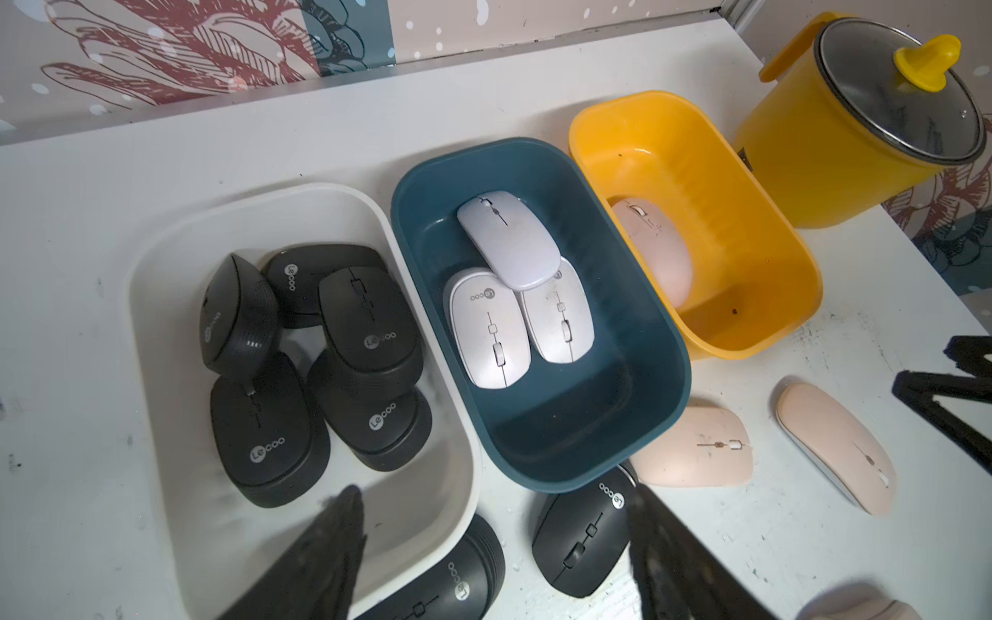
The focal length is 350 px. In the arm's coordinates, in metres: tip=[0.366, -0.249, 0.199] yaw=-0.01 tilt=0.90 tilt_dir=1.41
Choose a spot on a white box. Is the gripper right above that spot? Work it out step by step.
White box: at (171, 375)
Spot straight below the gripper: (451, 481)
Offset right in the picture ~ -0.177 m
Offset up in the picture ~ 0.057 m
Picture right, in the arm's axes = (cos(yaw), sin(yaw)) = (cos(-0.01), sin(-0.01)) = (1.000, -0.010)
Picture up, in the arm's axes = (-sin(yaw), cos(yaw)) = (0.010, 1.000)
Move = offset right * picture right + offset up * picture up = -0.177 * (1.000, -0.010) + 0.057 * (0.010, 1.000) = (-0.176, 0.059) m
New position = tip + move = (0.366, -0.249) + (-0.176, 0.059) = (0.190, -0.190) m
Distance to move = sqrt((-0.176)**2 + 0.059**2) = 0.186 m
Lined up (within 0.02 m)? 0.186 >= 0.02, so no
